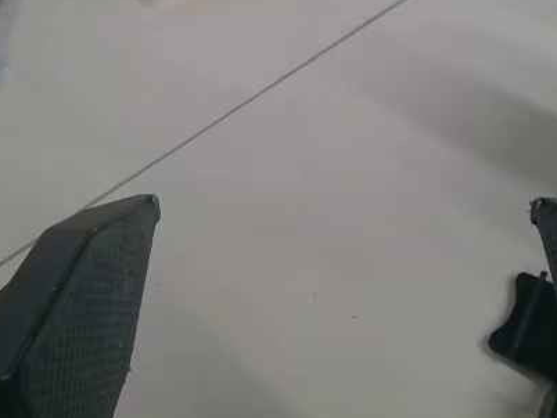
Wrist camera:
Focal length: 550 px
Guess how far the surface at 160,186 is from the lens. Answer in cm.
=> 21.0 centimeters
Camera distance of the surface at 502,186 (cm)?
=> 20.6 centimeters
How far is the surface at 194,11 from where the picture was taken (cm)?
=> 29.8 centimeters
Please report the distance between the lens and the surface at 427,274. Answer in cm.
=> 17.9 centimeters
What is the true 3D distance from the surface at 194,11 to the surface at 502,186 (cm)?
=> 19.0 centimeters
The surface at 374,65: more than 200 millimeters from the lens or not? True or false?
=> True
